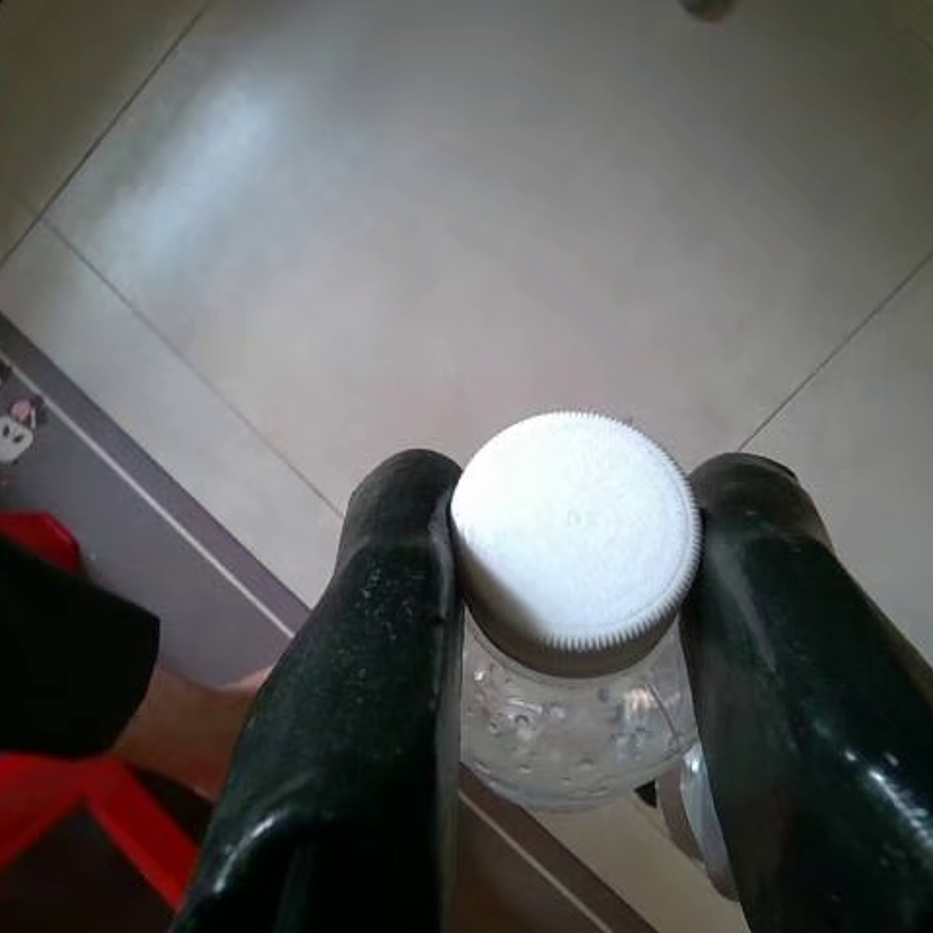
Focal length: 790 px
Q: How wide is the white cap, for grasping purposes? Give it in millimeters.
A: Approximately 25 mm.
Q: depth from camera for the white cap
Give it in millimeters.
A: I'd estimate 82 mm.
